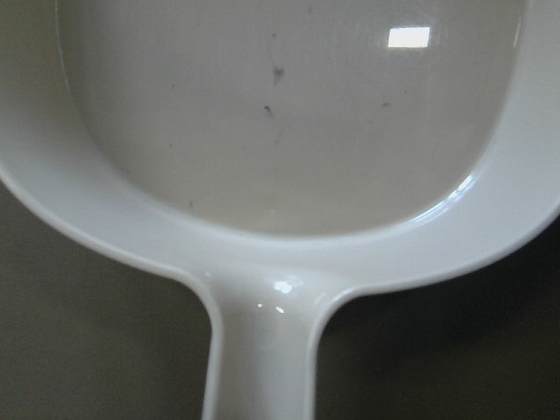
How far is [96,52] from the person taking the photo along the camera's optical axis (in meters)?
0.180

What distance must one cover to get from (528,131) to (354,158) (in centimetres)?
7.6

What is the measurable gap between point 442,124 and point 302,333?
0.355 ft

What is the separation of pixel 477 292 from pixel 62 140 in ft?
0.615

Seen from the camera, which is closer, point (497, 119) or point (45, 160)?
point (45, 160)

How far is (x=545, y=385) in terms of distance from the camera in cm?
18.2

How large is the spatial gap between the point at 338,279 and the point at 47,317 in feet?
0.399

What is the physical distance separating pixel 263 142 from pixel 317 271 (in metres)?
0.059

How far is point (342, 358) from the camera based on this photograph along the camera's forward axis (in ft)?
0.587

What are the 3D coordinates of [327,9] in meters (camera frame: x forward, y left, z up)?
(0.186, -0.021, 0.088)

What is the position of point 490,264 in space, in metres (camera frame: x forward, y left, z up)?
(0.184, -0.092, -0.024)

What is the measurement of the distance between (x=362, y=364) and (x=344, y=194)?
0.239ft

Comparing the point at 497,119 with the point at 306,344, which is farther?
the point at 497,119

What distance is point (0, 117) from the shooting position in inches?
6.24

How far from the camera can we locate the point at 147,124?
0.180 meters

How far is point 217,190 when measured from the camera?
180 mm

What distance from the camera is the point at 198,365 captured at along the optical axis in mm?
176

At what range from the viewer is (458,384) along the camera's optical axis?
18.0 cm

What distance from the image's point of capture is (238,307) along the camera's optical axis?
16.2cm

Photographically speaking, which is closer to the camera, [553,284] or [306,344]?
[306,344]

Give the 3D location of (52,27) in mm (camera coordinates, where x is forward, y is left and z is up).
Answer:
(177, 96, 77)
